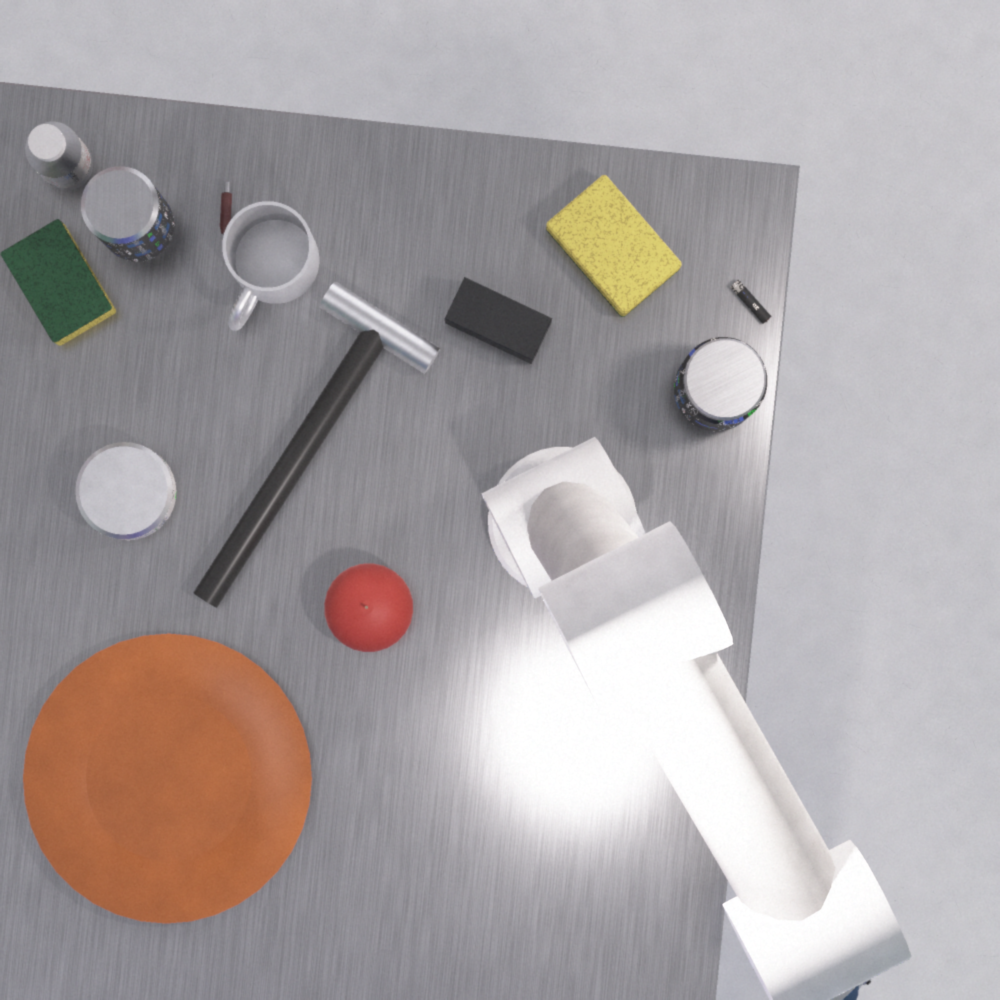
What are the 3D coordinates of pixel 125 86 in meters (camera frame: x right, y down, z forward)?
(-0.441, -0.487, 3.264)

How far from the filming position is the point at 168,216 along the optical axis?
2.415 metres

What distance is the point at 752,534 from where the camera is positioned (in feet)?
8.042

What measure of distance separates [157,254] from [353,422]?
8.99 inches

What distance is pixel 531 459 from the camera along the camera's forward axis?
2.419 metres

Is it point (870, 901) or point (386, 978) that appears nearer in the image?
point (870, 901)

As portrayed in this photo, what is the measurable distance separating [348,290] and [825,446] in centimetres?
96.0

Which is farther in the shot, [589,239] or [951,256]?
[951,256]

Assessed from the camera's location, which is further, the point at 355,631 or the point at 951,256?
the point at 951,256

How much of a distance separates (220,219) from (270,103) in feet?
2.745

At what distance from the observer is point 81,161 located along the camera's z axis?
7.890 ft

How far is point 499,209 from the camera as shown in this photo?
2.465 metres

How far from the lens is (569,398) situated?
8.060ft

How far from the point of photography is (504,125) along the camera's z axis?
10.705ft

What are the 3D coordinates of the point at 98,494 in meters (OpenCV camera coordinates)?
(-0.350, -0.005, 2.417)

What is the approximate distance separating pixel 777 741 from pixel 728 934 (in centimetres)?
23.1

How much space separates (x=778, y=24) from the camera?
3.269 m
